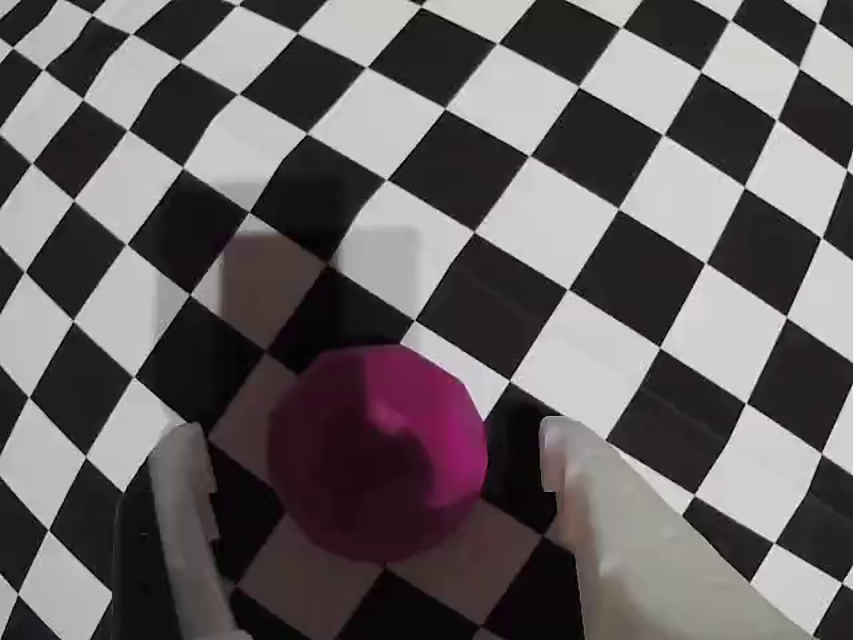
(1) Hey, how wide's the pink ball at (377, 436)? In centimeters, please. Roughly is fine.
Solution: About 3 centimeters.
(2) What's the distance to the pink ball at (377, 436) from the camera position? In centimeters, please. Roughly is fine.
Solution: Looks like 10 centimeters.
